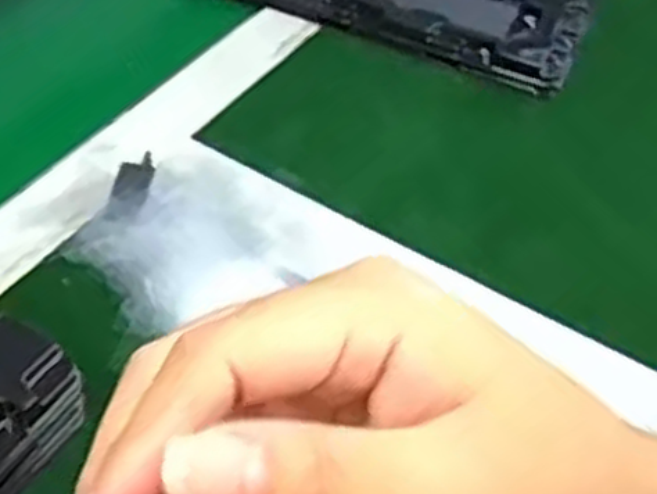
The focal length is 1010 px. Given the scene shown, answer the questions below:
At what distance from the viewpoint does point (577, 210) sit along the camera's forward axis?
0.590 metres

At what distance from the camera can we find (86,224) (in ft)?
1.653

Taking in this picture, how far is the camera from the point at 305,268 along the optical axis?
503mm

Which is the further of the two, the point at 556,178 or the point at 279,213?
the point at 556,178

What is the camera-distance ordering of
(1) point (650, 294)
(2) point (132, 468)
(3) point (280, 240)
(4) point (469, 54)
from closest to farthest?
1. (2) point (132, 468)
2. (3) point (280, 240)
3. (1) point (650, 294)
4. (4) point (469, 54)

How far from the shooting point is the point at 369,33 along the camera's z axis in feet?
2.146

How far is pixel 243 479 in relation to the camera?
0.581 ft

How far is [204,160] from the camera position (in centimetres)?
54.7

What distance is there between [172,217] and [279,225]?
0.179ft

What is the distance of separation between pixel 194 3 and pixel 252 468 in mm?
548

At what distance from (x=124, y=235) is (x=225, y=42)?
6.47 inches

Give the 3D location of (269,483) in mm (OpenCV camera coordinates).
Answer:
(-10, 41, 179)

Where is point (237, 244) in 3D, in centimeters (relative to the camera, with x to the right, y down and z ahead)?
(-4.6, -0.1, 50.5)

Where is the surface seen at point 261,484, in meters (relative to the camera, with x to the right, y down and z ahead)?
(-0.012, 0.041, 0.179)

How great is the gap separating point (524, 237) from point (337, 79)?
151 mm

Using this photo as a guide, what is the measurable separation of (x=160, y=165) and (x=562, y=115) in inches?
9.66

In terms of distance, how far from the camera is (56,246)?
1.611ft

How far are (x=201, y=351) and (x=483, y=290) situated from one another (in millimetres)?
336

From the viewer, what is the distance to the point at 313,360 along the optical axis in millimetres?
198

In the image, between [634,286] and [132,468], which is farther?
[634,286]

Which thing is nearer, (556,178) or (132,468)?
(132,468)

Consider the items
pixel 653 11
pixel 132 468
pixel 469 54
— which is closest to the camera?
pixel 132 468

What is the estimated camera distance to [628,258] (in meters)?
0.579
